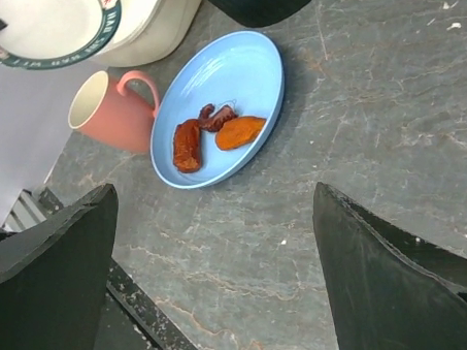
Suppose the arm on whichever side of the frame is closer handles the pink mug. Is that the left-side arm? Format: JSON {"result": "yes"}
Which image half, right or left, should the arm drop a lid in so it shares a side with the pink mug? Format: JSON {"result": "left"}
